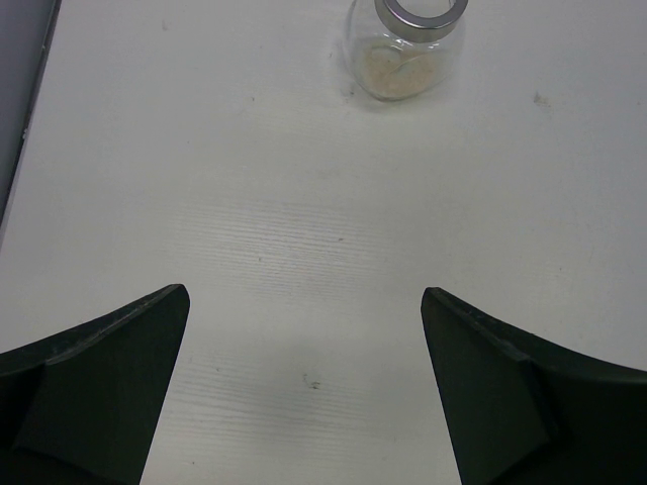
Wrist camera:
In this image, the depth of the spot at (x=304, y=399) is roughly 33.6 cm.
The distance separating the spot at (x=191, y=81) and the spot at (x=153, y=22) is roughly 7.2 cm.
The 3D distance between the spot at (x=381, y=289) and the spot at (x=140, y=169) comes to 24.4 cm.
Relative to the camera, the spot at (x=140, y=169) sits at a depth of 35.6 cm.
